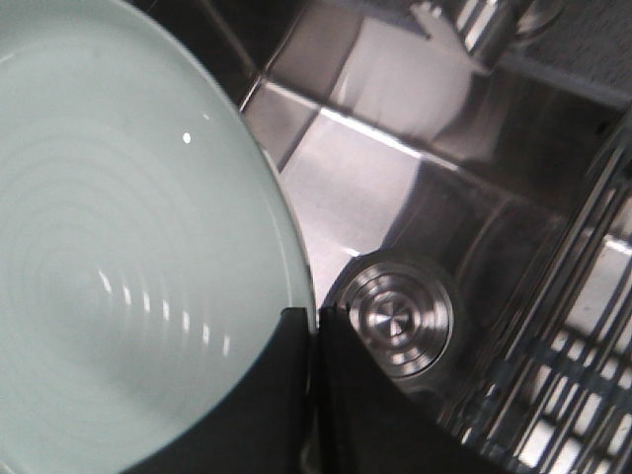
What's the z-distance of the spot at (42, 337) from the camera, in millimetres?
175 mm

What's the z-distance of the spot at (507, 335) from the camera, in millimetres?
307 mm

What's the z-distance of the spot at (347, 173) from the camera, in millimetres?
540 mm

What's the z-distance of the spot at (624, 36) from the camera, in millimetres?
286 mm

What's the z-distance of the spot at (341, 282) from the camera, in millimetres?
518 mm

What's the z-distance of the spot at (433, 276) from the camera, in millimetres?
493 mm

